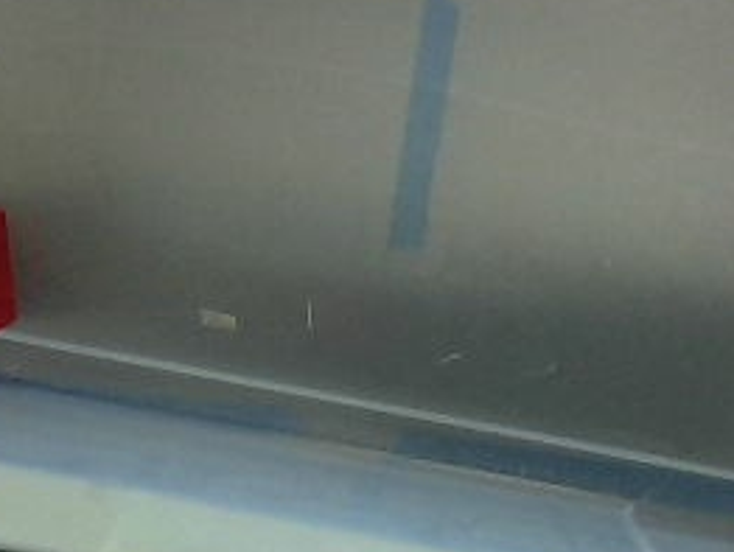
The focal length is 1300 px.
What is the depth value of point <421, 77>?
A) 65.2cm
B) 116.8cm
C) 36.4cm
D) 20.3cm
C)
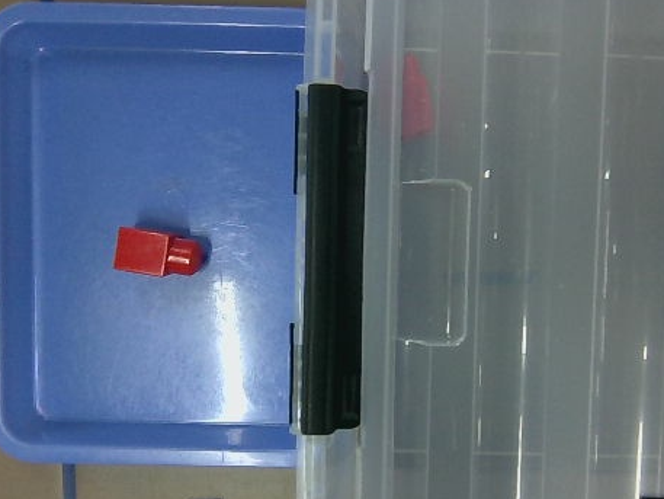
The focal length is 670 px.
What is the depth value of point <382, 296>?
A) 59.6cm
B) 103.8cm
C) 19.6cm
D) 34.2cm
D)
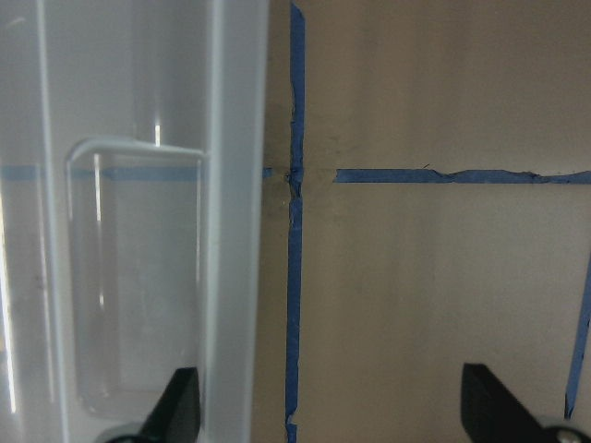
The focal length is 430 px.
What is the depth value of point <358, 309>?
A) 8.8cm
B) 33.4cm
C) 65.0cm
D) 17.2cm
B)
